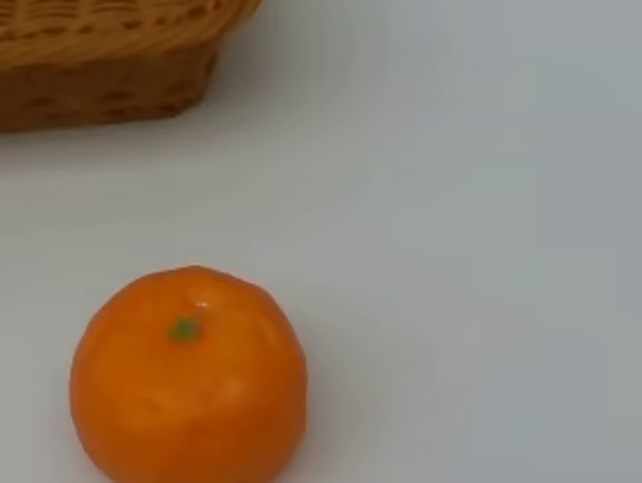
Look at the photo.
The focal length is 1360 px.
Along the viewing direction, how far away is the tangerine at (189, 386)? Round it.
Answer: Roughly 39 cm.
At what distance from the camera does the point at (620, 48) appear? Round it.
Answer: Somewhere near 55 cm.
Distance of the point at (125, 341) from the lens? Round it.
Answer: About 40 cm from the camera.
is the point at (78, 75) closer than 20 cm to the camera
(Y/N)
Answer: N
